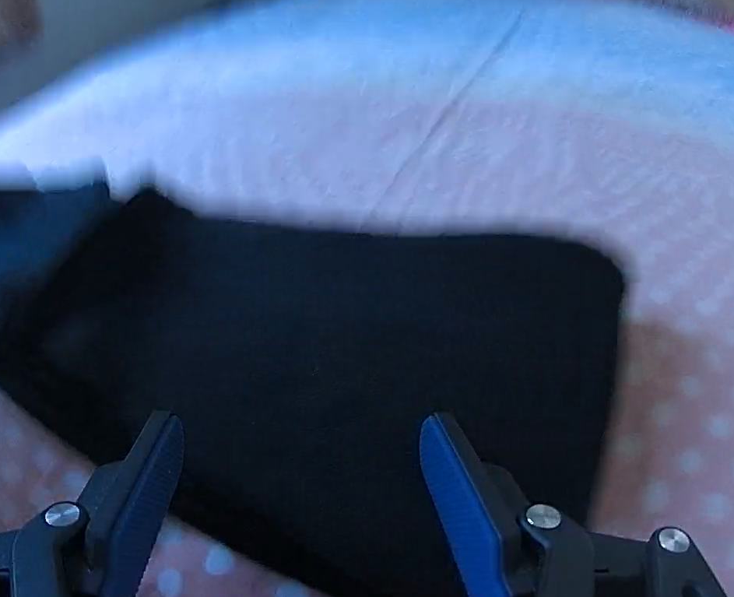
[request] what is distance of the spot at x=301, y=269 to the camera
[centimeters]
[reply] About 21.3 cm from the camera.
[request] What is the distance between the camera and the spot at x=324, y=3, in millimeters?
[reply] Somewhere near 982 mm.
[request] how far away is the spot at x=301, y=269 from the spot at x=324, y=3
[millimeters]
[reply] ~1031 mm
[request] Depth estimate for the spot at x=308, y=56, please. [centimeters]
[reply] It's roughly 57.6 cm from the lens.
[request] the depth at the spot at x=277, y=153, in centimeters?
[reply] It's 35.1 cm away.
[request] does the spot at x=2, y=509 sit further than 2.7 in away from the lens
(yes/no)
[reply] Yes.
